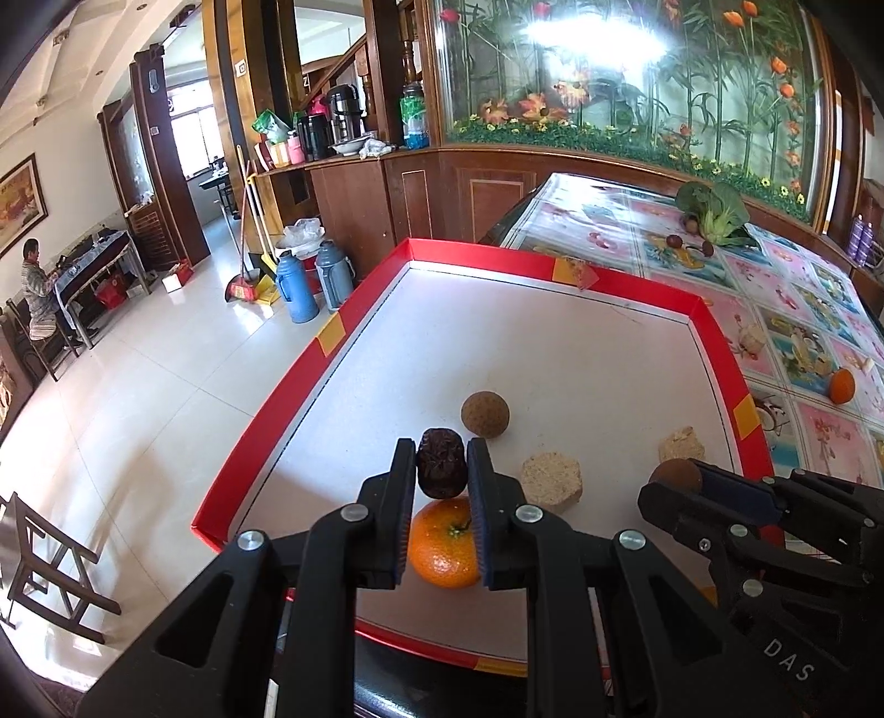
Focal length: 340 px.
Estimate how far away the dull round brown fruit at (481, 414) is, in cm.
16.3
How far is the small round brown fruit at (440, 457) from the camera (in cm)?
12.0
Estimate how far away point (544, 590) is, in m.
0.054
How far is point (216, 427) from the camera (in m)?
1.165
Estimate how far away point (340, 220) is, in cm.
148.9
